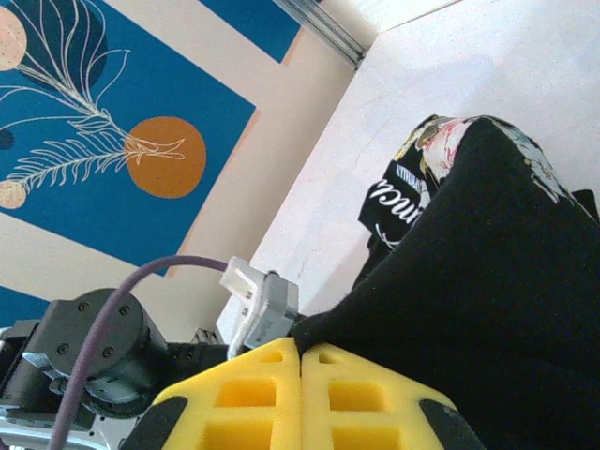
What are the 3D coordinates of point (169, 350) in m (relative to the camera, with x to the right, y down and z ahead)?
(-0.094, 0.091, 0.266)

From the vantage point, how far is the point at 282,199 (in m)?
0.856

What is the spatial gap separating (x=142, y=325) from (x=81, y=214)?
0.566m

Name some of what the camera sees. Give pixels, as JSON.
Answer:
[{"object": "black t-shirt", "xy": [487, 272]}]

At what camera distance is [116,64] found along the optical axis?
0.666 metres

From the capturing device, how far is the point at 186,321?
81.1 cm

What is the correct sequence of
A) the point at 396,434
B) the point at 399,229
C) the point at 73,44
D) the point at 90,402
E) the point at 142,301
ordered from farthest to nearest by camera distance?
the point at 142,301, the point at 73,44, the point at 399,229, the point at 90,402, the point at 396,434

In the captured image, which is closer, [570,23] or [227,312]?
[570,23]

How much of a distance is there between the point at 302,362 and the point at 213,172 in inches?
28.94

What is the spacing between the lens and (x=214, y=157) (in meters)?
0.772

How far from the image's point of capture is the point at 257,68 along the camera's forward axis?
2.552 ft

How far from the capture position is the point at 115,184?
0.700 meters

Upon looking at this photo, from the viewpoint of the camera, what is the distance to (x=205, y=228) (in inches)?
31.13

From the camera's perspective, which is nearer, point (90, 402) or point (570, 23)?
point (90, 402)

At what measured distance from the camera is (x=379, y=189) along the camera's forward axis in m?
0.327

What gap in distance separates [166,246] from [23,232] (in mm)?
246

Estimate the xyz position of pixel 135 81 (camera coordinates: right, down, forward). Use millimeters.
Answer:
(-304, -269, 684)

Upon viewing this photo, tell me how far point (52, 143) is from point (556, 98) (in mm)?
747
